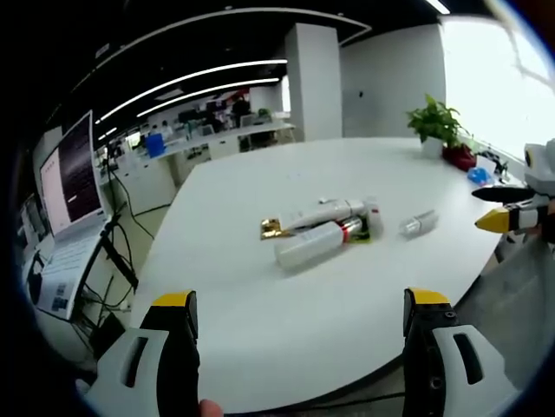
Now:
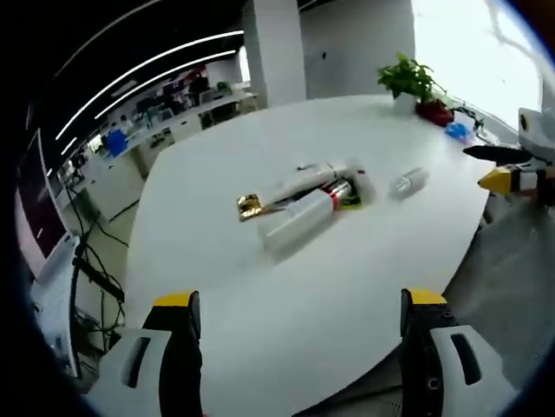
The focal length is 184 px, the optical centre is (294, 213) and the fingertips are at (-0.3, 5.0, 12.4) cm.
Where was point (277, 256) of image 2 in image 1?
[288, 274]
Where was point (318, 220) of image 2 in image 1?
[328, 248]
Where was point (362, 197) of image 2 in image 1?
[372, 234]
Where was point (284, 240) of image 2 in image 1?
[295, 260]
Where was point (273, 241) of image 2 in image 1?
[284, 261]
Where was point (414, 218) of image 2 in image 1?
[419, 256]
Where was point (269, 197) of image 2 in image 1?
[289, 223]
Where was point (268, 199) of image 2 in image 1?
[288, 224]
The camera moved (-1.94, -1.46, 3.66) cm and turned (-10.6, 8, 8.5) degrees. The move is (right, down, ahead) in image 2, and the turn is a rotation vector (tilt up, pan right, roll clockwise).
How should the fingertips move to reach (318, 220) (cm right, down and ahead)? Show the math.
Match in image 1: (328, 248)
Lens distortion: small
Without the rotation = (328, 248) rotated by (10.6, -8, -8.5) degrees = (304, 210)
Disparity in x = 304 - 318 = -14 px
Pixels from centre = 304 - 294 = 10 px
Depth = (focal length · move right - pixels from centre · move ahead) / disparity = (184 · (-1.94) - 10 · 3.66) / (-14) = (-356.96 - 36.6) / (-14) = -393.56 / (-14) = 28.1 cm
Right of the camera = (x - centre x) · depth / focal length = (318 - 294) · 28.1 / 184 = 3.7 cm
Down from the camera = (y - centre y) · depth / focal length = (220 - 213) · 28.1 / 184 = 1.1 cm
Offset = (right, down, depth) - fingertips = (3.7, 1.1, 28.1) - (-0.3, 5.0, 12.4) = (4.0, -3.9, 15.7) cm
Is that point where the fingertips would close? no
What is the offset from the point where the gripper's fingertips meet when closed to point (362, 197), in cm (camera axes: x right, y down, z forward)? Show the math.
Match in image 1: (372, 234)
Lens distortion: too large to triangulate
Depth ≈ 32.8 cm
Right of the camera ≈ 12.9 cm
Down from the camera ≈ -3.0 cm
Offset = (right, down, depth) - fingertips = (12.9, -3.0, 32.8) - (-0.3, 5.0, 12.4) = (13.2, -8.0, 20.4) cm
Is that point where the fingertips would close? no
